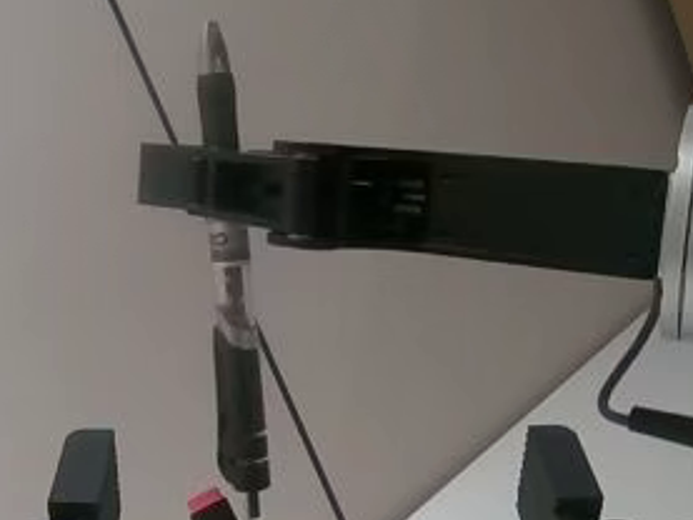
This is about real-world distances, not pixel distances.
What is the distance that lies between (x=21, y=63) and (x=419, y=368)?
295mm

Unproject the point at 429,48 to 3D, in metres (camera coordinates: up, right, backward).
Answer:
(0.135, 0.052, -0.634)

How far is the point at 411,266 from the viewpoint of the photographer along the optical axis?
23.99 inches

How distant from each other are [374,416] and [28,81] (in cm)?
27.1

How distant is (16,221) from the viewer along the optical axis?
0.449 meters

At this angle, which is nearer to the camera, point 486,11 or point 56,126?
point 56,126

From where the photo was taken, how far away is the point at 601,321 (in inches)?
28.72

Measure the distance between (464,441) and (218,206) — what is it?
1.353 ft

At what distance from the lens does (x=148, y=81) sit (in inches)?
19.77

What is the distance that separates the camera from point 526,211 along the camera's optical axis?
0.237 m

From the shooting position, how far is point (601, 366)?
0.690m

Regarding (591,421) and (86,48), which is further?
(591,421)

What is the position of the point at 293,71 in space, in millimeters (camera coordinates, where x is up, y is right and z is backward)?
(108, -30, -561)

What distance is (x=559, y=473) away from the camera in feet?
0.544

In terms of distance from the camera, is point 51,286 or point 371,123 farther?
point 371,123

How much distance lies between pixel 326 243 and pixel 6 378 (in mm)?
256

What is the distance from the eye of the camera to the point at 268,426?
53.3cm
